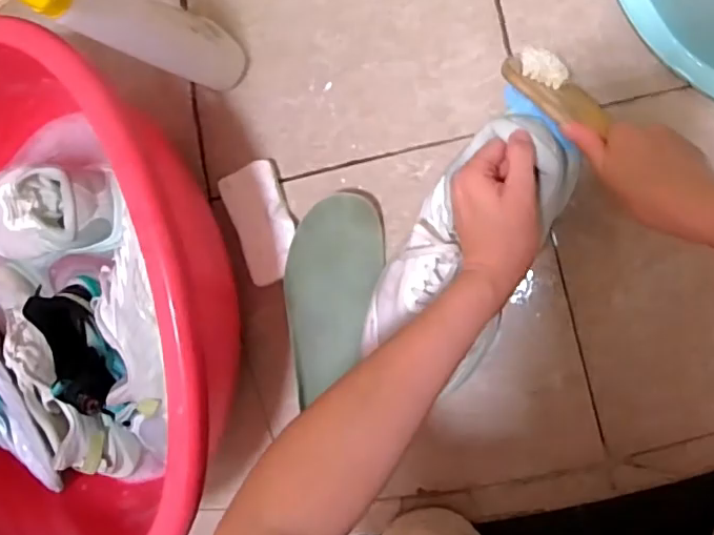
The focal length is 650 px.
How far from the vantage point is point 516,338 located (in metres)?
0.564

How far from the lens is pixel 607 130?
435 millimetres

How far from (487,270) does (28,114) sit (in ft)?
1.824

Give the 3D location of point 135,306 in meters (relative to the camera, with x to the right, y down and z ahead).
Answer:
(-0.200, 0.040, 0.554)

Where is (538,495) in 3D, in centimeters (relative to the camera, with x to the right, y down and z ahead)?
(15.8, 22.3, 58.3)

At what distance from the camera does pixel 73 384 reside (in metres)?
0.571

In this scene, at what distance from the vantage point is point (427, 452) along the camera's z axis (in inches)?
23.86

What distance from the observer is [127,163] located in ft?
1.421

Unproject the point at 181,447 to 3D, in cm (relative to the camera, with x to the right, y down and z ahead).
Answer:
(-13.3, 12.9, 44.7)

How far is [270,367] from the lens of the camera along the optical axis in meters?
0.637

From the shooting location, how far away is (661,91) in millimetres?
493

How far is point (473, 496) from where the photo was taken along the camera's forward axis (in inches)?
23.49

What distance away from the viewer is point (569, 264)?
545 mm
